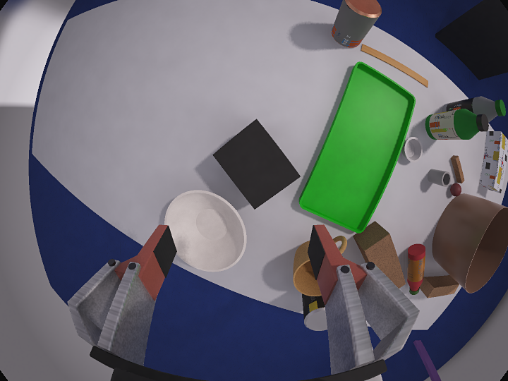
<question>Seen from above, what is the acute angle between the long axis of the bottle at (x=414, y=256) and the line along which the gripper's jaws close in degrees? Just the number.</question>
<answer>69</answer>
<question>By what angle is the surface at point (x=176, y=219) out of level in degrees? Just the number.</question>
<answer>50</answer>
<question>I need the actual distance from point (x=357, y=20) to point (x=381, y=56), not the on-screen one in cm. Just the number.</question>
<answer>13</answer>
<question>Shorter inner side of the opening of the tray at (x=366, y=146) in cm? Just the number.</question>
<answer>14</answer>
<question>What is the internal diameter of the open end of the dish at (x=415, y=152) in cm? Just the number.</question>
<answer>4</answer>
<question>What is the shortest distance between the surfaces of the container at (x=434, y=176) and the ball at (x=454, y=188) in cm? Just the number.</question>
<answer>6</answer>
